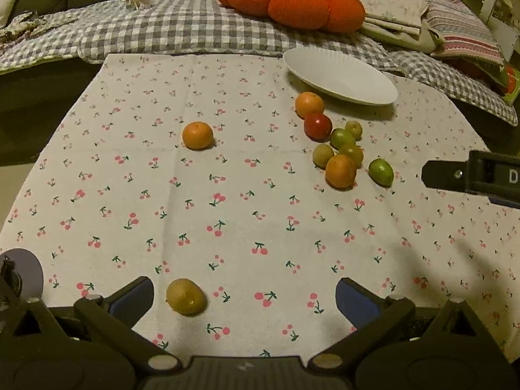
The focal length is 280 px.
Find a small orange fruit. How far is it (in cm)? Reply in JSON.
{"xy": [197, 134], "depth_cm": 31.1}
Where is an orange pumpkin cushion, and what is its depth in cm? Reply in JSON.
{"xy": [297, 5], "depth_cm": 44.6}
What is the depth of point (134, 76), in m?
0.433
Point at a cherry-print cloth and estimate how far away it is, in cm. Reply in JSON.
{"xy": [115, 202], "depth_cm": 26.5}
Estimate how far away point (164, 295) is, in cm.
21.4
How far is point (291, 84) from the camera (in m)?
0.446
